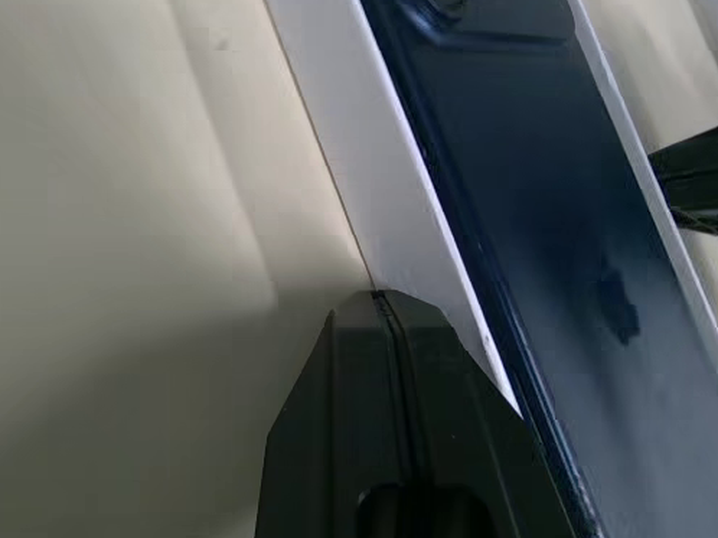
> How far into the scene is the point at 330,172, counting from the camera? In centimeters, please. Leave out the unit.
10.7
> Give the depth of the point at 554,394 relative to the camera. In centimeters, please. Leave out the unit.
10.0
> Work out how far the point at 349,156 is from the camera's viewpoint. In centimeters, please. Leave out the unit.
10.3
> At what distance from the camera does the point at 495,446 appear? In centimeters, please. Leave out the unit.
6.2
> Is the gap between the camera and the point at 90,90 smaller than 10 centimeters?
Yes.
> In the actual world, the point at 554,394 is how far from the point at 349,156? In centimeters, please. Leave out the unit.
5.5
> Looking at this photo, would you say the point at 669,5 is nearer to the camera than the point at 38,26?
No.
